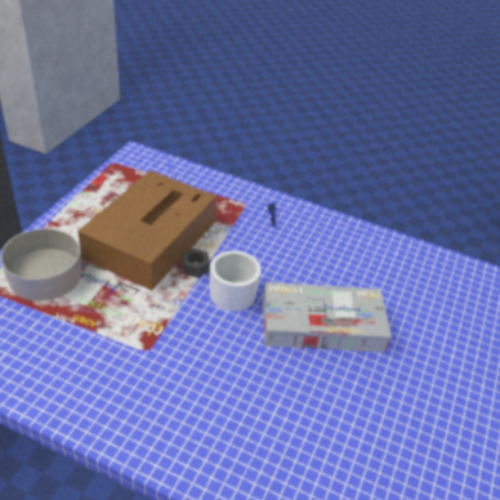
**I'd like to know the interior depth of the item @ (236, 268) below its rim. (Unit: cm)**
~4.7 cm.

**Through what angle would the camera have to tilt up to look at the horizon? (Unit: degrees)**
~42°.

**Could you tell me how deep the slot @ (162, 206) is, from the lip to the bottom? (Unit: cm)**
~1.7 cm.

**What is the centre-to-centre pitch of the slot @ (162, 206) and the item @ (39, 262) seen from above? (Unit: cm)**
~18.6 cm.

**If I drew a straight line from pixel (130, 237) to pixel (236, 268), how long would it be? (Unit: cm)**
~15.5 cm.

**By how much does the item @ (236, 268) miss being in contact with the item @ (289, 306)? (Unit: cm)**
~0.9 cm.

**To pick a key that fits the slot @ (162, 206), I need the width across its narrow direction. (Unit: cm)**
~2.0 cm.

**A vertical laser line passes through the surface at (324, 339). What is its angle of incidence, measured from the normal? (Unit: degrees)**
~88°.

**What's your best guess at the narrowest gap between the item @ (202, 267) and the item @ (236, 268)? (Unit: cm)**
~2.1 cm.

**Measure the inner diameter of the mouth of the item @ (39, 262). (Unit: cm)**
~10.0 cm.

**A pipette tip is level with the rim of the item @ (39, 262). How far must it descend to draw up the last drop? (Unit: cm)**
~3.7 cm.

